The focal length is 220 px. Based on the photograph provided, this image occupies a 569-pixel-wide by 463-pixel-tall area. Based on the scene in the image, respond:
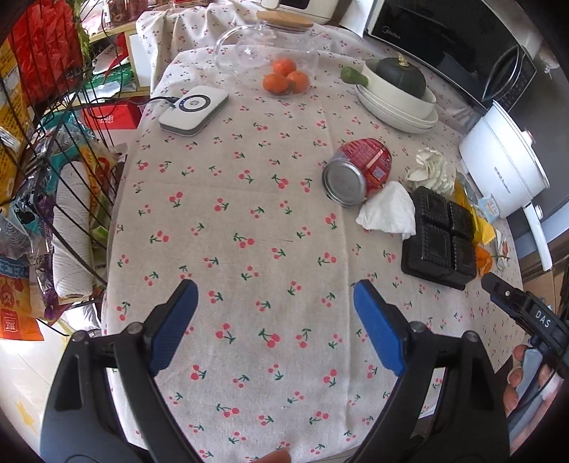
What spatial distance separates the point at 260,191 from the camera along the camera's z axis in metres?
0.215

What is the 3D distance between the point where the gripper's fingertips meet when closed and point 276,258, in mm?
60

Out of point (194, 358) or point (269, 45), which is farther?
point (269, 45)

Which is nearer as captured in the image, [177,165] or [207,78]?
[177,165]

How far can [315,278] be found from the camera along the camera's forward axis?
188 mm

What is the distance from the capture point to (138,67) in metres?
0.363

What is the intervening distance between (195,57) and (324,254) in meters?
0.417

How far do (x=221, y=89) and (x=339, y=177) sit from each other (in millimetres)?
225

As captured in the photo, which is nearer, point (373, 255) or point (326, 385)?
point (326, 385)

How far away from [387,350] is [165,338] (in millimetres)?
86

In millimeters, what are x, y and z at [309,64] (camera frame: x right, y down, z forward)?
(66, -304, 331)

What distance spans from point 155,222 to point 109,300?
86mm

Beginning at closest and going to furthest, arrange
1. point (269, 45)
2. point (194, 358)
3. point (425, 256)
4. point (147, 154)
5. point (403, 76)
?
point (194, 358) < point (425, 256) < point (147, 154) < point (403, 76) < point (269, 45)

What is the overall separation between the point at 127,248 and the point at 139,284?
1.40 inches

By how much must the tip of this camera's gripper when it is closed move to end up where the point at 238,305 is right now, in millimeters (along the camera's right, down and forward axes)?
(-30, 31, 36)

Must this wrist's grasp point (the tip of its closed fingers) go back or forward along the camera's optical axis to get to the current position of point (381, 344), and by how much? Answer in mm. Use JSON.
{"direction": "back", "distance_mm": 59}

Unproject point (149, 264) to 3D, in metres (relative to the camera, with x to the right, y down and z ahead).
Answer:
(-0.109, 0.035, 0.165)

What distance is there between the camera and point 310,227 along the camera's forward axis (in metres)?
0.208

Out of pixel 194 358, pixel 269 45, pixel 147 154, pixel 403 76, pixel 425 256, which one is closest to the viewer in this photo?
pixel 194 358

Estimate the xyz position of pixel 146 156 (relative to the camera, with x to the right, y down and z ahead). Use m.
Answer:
(-0.147, -0.078, 0.210)

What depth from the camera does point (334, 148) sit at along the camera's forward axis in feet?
0.861

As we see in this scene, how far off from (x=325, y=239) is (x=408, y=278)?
0.109 metres

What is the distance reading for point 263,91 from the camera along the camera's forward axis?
11.63 inches

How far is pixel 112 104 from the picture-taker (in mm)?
508

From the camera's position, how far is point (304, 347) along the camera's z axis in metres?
0.161

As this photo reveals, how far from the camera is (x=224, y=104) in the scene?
263 millimetres

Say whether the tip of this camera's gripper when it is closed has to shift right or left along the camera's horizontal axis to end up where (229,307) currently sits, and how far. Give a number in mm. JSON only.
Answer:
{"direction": "left", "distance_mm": 36}
